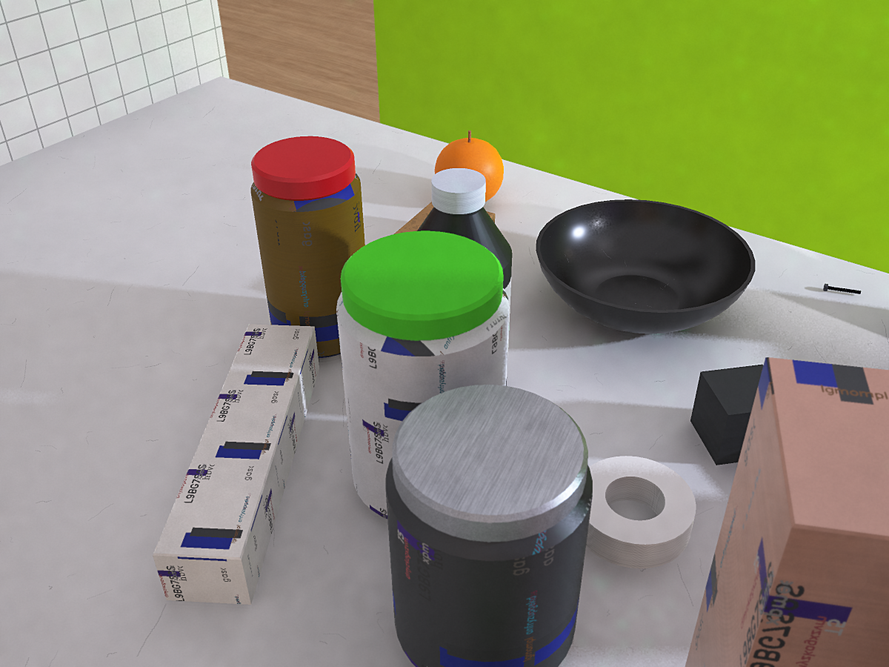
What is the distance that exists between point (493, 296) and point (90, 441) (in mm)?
284

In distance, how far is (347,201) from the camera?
55.2cm

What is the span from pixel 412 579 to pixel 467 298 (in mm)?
129

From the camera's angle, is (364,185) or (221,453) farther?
(364,185)

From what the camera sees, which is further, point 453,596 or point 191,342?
point 191,342

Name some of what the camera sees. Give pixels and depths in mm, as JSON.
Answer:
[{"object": "jar", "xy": [414, 337], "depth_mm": 413}]

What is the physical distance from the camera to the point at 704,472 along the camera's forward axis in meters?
0.524

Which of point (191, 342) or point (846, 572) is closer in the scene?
point (846, 572)

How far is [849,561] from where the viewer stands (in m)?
0.240

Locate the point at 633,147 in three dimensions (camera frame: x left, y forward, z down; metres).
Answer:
(-0.235, 1.120, -0.232)

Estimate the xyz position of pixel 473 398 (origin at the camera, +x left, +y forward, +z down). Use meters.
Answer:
(-0.013, 0.396, 0.029)

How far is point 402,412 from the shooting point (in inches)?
17.21

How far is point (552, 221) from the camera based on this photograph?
2.206 feet

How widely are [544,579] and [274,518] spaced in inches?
7.34

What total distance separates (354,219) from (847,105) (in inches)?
25.04

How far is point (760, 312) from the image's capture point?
653 mm

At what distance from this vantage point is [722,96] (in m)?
1.020

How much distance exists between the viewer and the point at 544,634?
389mm
